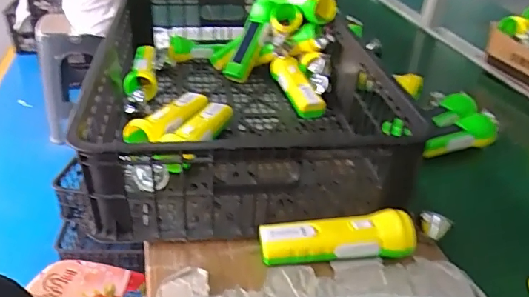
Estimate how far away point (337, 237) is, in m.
0.48
